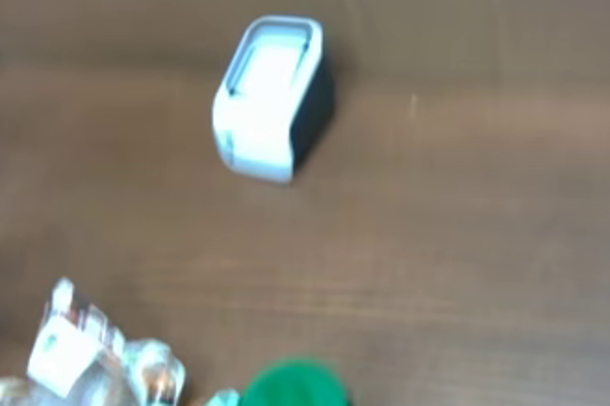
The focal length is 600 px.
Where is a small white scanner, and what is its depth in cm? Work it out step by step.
Position in the image: (275, 95)
Endpoints: (243, 173), (311, 19)
Size in pixels = sqrt((311 - 243)^2 + (173 - 19)^2) = 168 px
Physical size: about 16.4 cm
Depth = focal length * physical size / size in pixels = 600 * 16.4 / 168 = 58.6 cm
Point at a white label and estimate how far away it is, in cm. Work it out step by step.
Position in the image: (65, 353)
Endpoints: (40, 385), (78, 328)
Size in pixels = sqrt((78 - 40)^2 + (385 - 328)^2) = 69 px
Physical size: about 4.8 cm
Depth = focal length * physical size / size in pixels = 600 * 4.8 / 69 = 41.7 cm
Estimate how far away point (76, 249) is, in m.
0.594
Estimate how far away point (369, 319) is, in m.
0.459
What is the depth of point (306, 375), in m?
0.347
